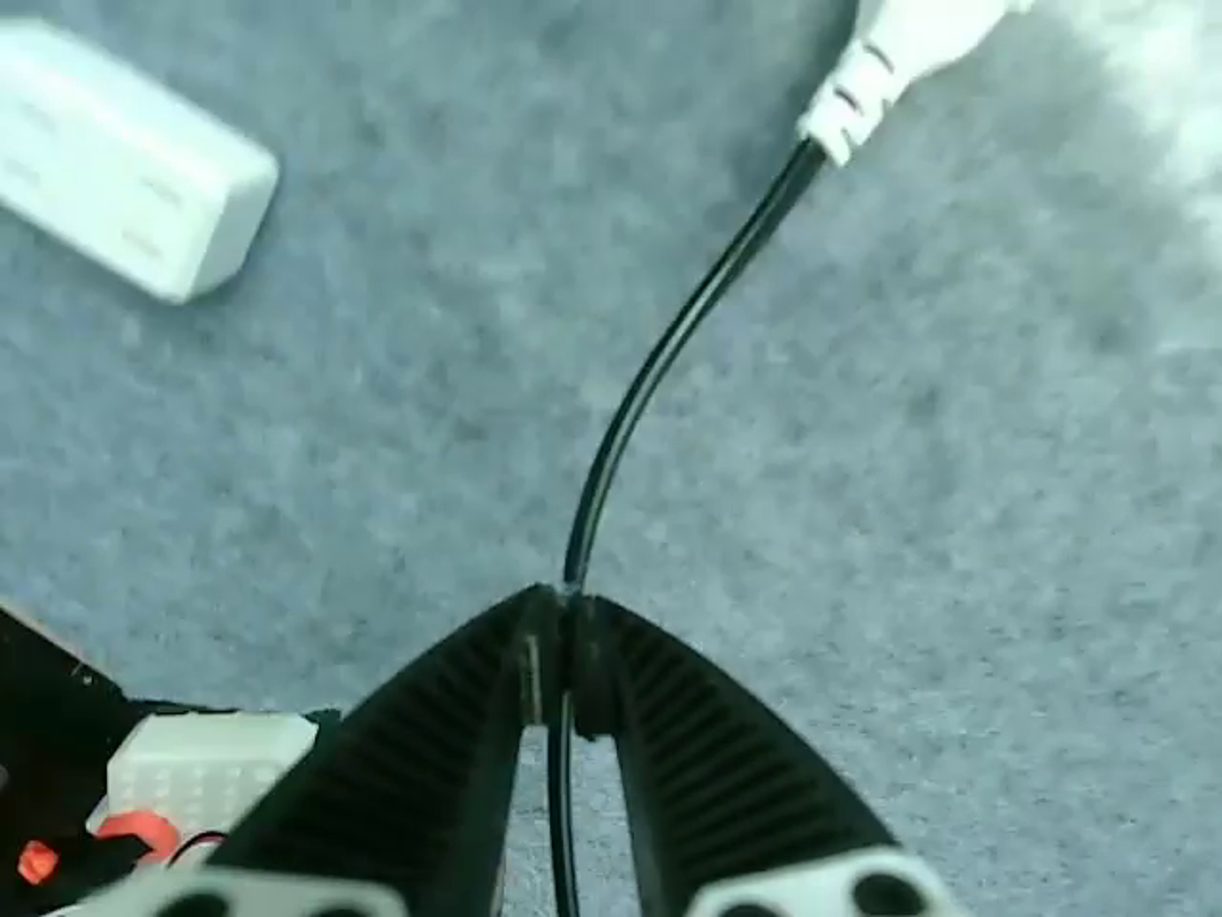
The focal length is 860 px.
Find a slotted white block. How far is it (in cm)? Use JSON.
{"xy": [125, 182], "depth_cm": 14.0}
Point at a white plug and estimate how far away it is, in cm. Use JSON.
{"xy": [898, 50], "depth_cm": 13.4}
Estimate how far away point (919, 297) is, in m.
0.157
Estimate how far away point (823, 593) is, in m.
0.198
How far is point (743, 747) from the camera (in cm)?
9.7
